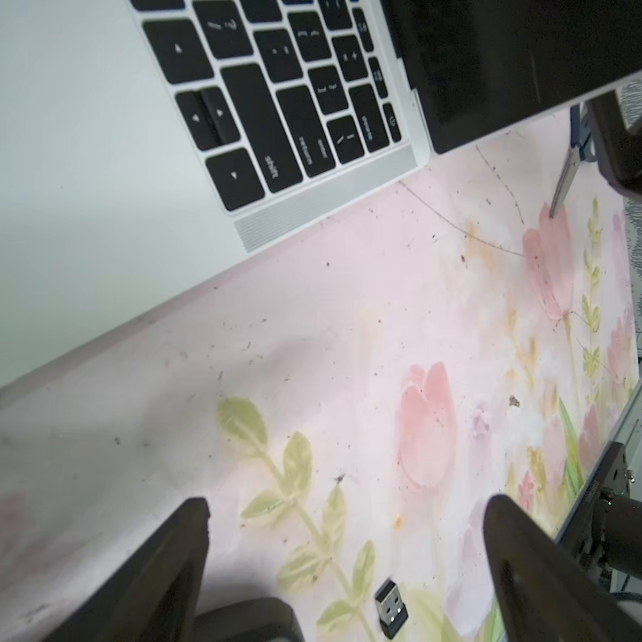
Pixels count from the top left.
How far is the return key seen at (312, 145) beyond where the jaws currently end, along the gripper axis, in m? 0.10
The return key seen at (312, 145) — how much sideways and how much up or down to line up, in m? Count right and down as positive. (-0.01, -0.08)
